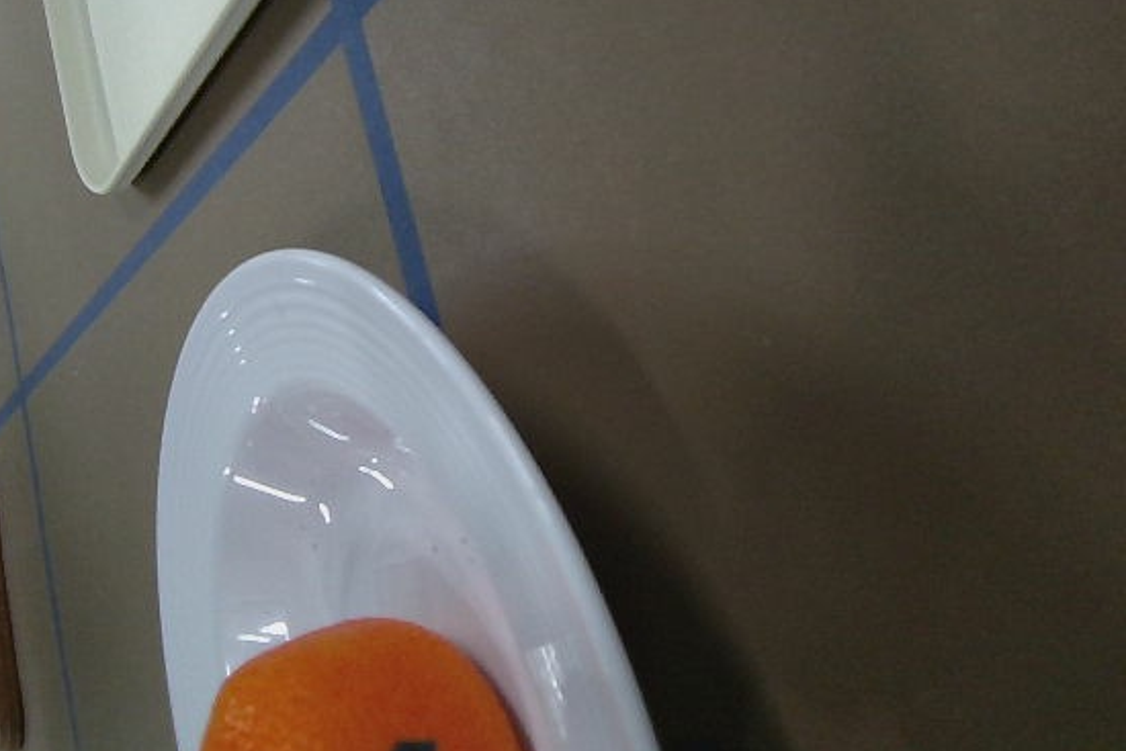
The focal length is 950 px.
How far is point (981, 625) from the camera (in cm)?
13.2
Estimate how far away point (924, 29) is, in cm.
13.2
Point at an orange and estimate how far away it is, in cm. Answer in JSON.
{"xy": [328, 702], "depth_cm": 17.3}
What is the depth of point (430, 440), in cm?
17.1
